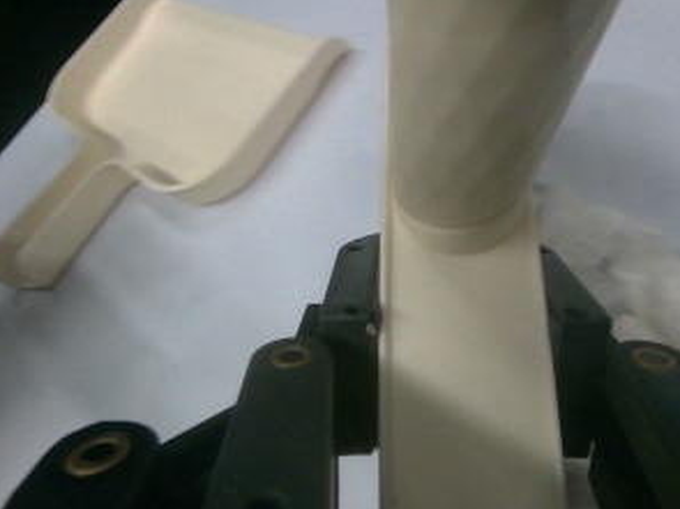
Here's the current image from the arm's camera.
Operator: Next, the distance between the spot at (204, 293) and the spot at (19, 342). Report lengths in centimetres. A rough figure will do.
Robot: approximately 11 centimetres
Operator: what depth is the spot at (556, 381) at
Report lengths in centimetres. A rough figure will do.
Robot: approximately 7 centimetres
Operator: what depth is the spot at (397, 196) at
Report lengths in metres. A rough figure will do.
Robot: approximately 0.09 metres
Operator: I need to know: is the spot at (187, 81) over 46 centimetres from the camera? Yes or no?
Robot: no
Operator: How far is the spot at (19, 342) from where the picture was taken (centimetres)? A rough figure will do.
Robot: approximately 26 centimetres
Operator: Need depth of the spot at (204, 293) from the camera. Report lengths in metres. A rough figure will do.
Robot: approximately 0.22 metres
